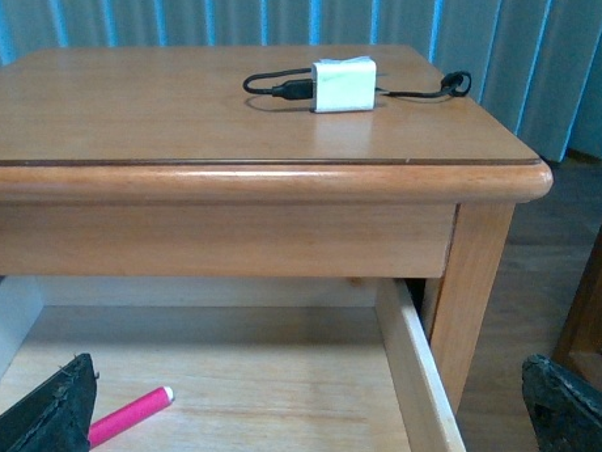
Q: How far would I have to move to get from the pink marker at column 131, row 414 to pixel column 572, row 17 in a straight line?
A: 139.8 centimetres
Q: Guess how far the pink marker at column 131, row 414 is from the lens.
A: 38.5 centimetres
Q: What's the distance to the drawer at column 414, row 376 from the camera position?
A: 36.9 centimetres
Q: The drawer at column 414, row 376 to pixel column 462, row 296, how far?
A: 6.8 centimetres
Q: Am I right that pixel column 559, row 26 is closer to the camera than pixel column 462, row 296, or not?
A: no
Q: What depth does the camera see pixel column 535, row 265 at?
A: 110.3 centimetres
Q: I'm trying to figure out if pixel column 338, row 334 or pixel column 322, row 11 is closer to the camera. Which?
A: pixel column 338, row 334
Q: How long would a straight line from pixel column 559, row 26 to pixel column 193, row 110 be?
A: 125.5 centimetres
